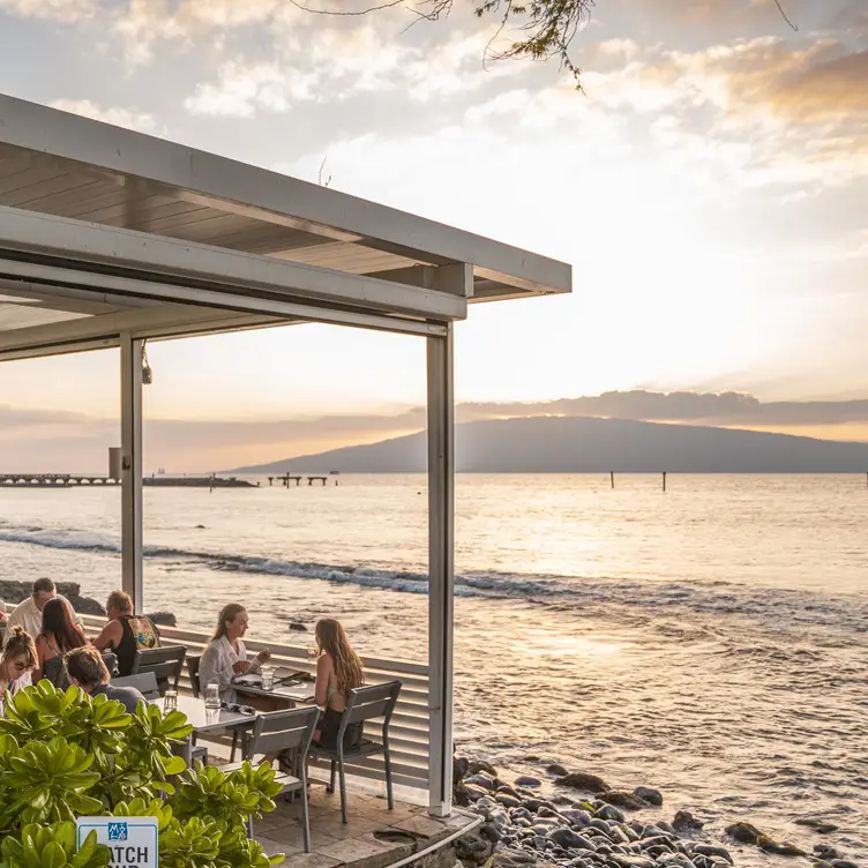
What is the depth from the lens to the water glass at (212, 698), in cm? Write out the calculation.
Edge pixels: (212, 683), (212, 710)
Actual size across the line of sight ~ 16.1 cm
Size in pixels = 710 - 683 = 27 px
Focal length ~ 1060 px
Depth = focal length * actual size / size in pixels = 1060 * 16.1 / 27 = 632.1 cm
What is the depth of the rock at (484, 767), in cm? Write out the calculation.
Edge pixels: (468, 768), (496, 770)
Actual size across the line of sight ~ 33.7 cm
Size in pixels = sqrt((496 - 468)**2 + (770 - 768)**2) = 28 px
Depth = focal length * actual size / size in pixels = 1060 * 33.7 / 28 = 1275.8 cm
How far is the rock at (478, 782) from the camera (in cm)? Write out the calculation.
Edge pixels: (466, 777), (496, 785)
Actual size across the line of sight ~ 34.4 cm
Size in pixels = sqrt((496 - 466)**2 + (785 - 777)**2) = 31 px
Depth = focal length * actual size / size in pixels = 1060 * 34.4 / 31 = 1176.3 cm
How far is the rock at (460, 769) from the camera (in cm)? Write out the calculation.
Edge pixels: (459, 756), (458, 784)
Actual size across the line of sight ~ 29.6 cm
Size in pixels = sqrt((459 - 458)**2 + (784 - 756)**2) = 28 px
Depth = focal length * actual size / size in pixels = 1060 * 29.6 / 28 = 1120.6 cm
